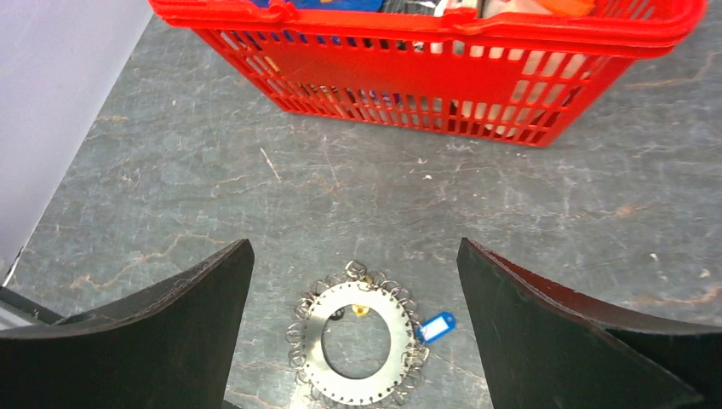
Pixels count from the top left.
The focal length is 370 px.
- further back: the point at (108, 85) or the point at (109, 301): The point at (108, 85).
- depth to the point at (469, 223): 18.0 inches.
- the point at (179, 182) distance from lens: 22.5 inches.
- distance the point at (108, 85) to the point at (109, 301): 17.4 inches.
- spatial distance the point at (469, 223) to the point at (226, 344): 15.1 inches.
- farther-by the point at (672, 76) vs the point at (465, 53): 6.0 inches.
- the point at (226, 344) depth value: 4.7 inches.
